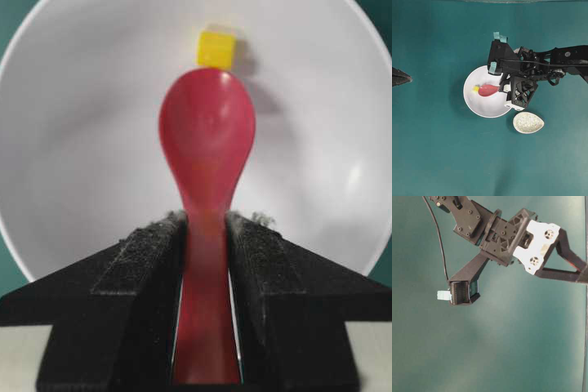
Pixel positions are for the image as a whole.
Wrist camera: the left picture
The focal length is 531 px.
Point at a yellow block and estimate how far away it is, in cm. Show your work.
Pixel: (216, 49)
Edges: (197, 46), (234, 52)
Size in the image = √((234 - 197)² + (52 - 46)²) = 37 px
True size ≈ 1.5 cm
Distance from the camera = focal length · true size / size in the image = 531 · 1.5 / 37 = 21.5 cm
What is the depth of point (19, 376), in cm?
7.3
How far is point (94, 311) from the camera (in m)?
0.086
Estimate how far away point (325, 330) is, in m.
0.081
